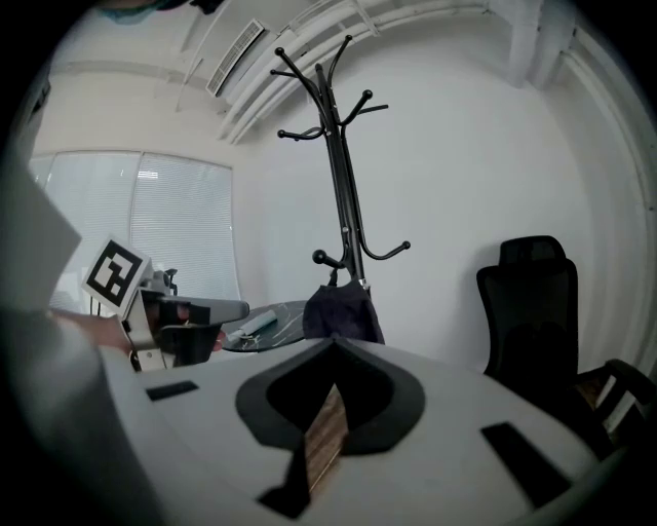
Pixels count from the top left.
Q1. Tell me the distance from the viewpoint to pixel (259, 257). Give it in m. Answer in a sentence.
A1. The photo places pixel (259, 257) at a depth of 1.73 m.

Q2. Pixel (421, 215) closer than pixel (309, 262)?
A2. yes

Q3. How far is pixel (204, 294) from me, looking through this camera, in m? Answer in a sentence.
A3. Relative to the camera, pixel (204, 294) sits at a depth of 1.28 m.

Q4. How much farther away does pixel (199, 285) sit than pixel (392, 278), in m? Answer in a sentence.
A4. In this image, pixel (199, 285) is behind pixel (392, 278) by roughly 0.35 m.

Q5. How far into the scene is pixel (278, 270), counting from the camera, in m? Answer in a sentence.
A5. The distance between the camera and pixel (278, 270) comes out to 1.52 m.

